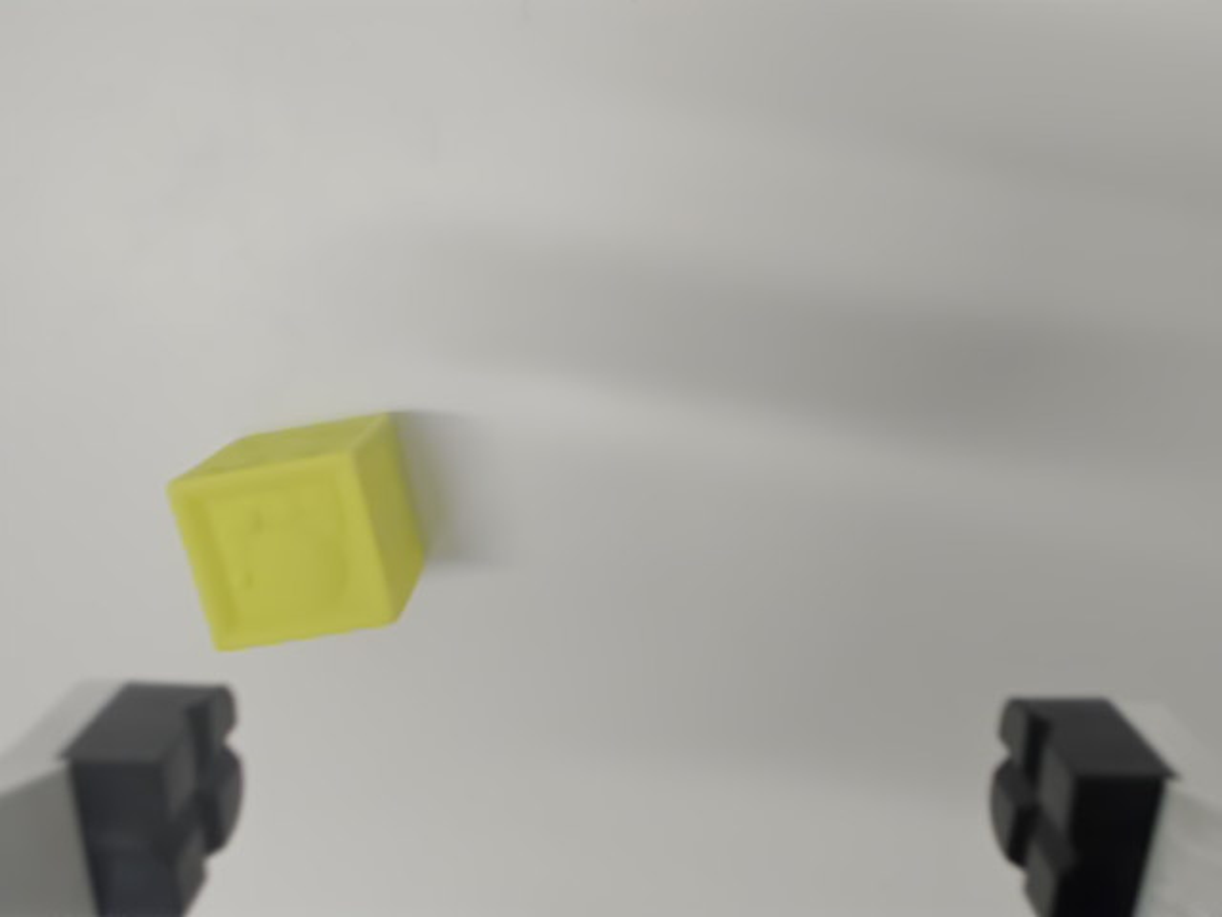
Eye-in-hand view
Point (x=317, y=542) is 5 centimetres above the work surface.
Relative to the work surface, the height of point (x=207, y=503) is 5 centimetres.
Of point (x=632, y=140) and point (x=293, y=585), point (x=632, y=140) is lower.
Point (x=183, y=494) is 5 centimetres above the work surface.
